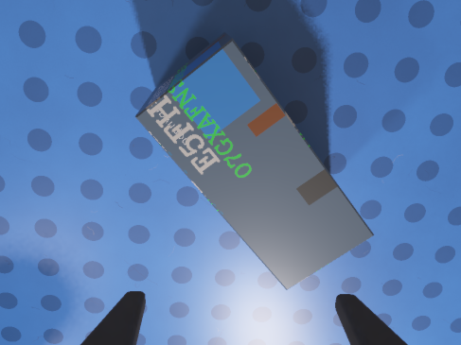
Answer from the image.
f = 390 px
Gripper needs to go left or right to reach the surface at [150, 66]? Left
Gripper needs to go left or right to reach the surface at [262, 176]? Right
Gripper needs to go left or right to reach the box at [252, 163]? Right
how far r the fingers from the surface at [248, 95]
Give it in cm. Roughly 9.2 centimeters
tcp to the box along the approach axis, how far
Give it in cm. Roughly 8.0 centimeters
